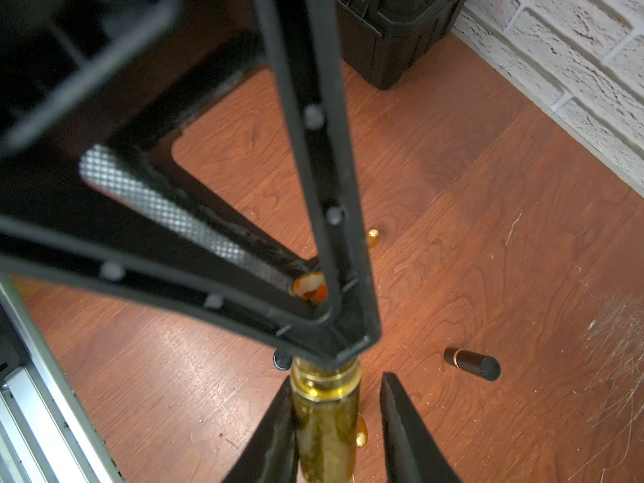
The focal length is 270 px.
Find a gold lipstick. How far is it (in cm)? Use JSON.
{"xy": [327, 422], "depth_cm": 7.5}
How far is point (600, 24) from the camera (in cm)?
34.6
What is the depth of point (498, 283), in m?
0.35
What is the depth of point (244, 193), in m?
0.37
